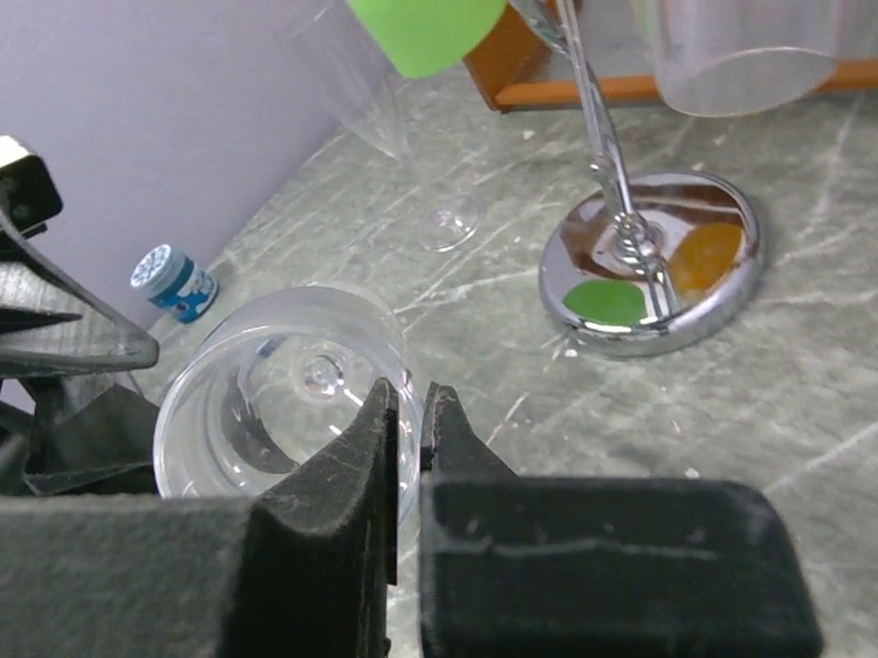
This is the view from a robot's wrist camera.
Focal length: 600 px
**Question:** What length does the small blue-capped jar have? Measure in inches.
**Answer:** 3.5 inches

**Question:** Range to the small blue-capped jar? Measure in inches.
**Answer:** 25.5 inches

**Question:** Does the width of the small blue-capped jar exceed 6 inches? (Y/N)
**Answer:** N

